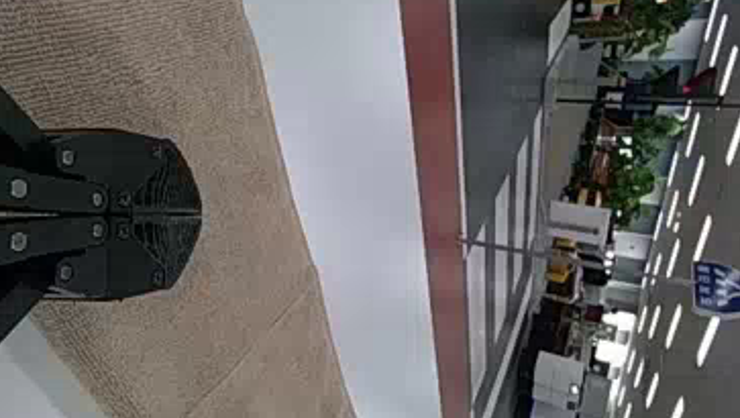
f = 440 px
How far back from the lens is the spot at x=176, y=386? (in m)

Its depth is about 0.239 m.

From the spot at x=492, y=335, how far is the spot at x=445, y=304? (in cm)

I get 226.6 cm.

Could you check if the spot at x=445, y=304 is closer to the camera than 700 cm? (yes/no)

yes

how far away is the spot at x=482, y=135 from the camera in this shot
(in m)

That's 3.808 m.

